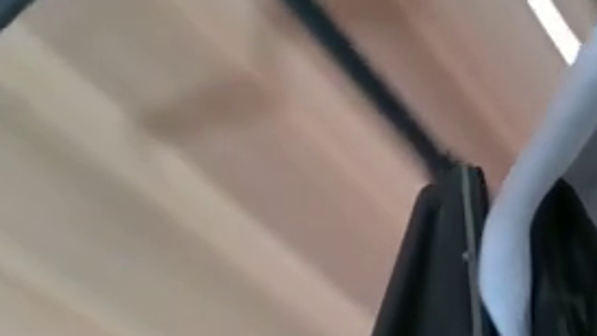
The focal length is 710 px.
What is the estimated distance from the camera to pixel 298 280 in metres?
0.929

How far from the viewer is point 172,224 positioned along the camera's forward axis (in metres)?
0.876

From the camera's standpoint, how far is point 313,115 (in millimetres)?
816

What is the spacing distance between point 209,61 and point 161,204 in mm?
189

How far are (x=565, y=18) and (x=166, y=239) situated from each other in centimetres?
52.4

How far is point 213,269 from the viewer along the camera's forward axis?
92.1 cm

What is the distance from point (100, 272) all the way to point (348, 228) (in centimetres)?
29.9

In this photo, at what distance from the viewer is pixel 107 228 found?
869 mm

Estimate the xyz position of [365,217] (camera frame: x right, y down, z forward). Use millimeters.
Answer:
(85, 64, 893)

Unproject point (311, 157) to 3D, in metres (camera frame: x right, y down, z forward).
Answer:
(0.017, -0.011, 0.838)

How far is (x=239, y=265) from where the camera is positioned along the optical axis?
3.018 feet

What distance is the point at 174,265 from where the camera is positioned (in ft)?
2.981

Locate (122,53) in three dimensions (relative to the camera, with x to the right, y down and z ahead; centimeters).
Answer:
(-16.5, -10.8, 74.0)

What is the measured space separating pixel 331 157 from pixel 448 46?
0.616ft

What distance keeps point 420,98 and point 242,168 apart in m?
0.213

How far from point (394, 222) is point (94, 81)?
383 mm

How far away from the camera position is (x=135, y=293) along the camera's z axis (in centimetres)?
92.2

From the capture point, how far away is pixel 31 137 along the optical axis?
0.806 meters
